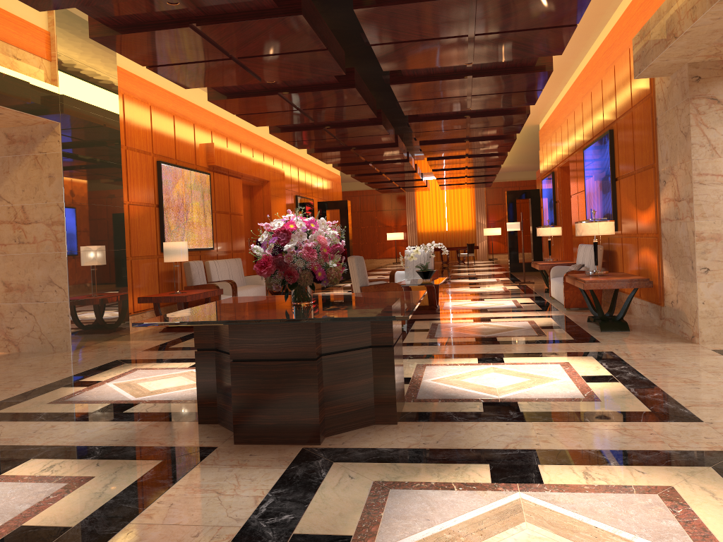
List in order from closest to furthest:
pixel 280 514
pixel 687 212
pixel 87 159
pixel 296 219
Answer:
pixel 280 514
pixel 296 219
pixel 687 212
pixel 87 159

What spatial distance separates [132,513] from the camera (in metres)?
2.76

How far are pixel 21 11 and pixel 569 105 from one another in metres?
9.63

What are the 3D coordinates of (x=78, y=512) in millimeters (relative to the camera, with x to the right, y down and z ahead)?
(-1263, 1191, 2794)

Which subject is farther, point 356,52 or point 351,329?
point 356,52

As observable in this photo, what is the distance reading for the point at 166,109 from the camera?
10.4 m

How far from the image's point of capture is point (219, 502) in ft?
9.29

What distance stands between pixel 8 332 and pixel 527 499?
23.1 feet

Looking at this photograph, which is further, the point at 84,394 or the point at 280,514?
the point at 84,394

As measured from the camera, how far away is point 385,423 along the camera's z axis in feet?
12.8

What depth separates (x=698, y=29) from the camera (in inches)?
199

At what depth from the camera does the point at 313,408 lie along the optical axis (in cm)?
358

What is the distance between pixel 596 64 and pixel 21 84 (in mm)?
8120

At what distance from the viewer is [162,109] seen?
10218 mm

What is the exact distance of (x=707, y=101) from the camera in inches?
237

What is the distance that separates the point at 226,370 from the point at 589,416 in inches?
89.8

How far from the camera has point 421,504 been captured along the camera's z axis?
2.71m

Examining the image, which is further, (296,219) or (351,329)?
(296,219)

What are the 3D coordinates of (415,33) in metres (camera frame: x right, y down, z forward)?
(0.56, -2.20, 6.48)

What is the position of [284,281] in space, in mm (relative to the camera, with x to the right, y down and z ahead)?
(-512, 233, 4142)

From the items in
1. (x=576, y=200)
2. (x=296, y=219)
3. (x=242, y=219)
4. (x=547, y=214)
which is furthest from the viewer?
(x=547, y=214)

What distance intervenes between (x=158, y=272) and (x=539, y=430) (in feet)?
24.7

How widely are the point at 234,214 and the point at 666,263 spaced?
8.77 metres
